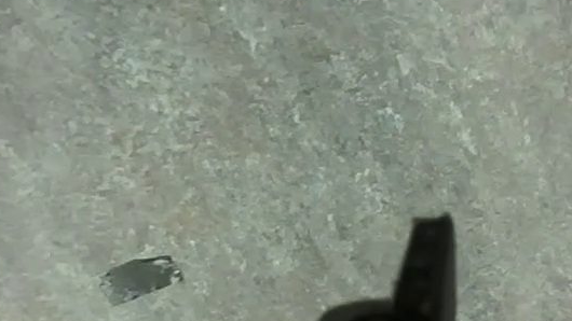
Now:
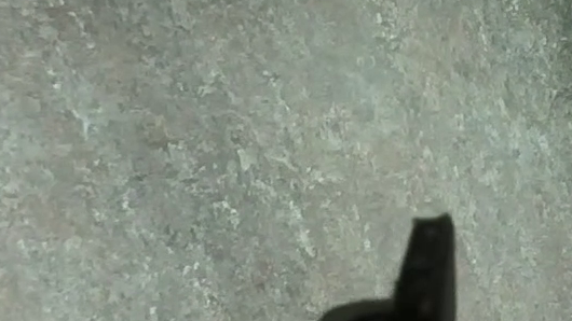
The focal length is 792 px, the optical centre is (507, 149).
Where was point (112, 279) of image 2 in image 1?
[291, 190]
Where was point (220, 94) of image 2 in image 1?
[376, 0]
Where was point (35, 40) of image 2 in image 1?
out of view
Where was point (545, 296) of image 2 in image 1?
out of view
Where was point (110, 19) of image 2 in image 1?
out of view
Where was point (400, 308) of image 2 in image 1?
on the gripper
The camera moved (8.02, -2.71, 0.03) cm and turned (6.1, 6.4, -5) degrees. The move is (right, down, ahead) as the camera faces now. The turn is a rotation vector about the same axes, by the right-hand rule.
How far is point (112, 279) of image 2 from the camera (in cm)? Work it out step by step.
Match in image 1: (291, 190)
Lens distortion: small
Corrected for the turn = (291, 190) rotated by (-6.1, -6.4, 5) degrees = (183, 255)
Shift in x = 183 - 112 = 71 px
Pixels from centre = 183 - 507 = -324 px
Depth = (focal length · move right - pixels from centre · move ahead) / shift = (792 · 8.02 - (-324) · 0.03) / 71 = (6351.84 - (-9.72)) / 71 = 6361.56 / 71 = 89.6 cm
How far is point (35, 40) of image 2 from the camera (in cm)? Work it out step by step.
Match in image 1: out of view, so can't triangulate
Estimated depth ≈ 81.5 cm
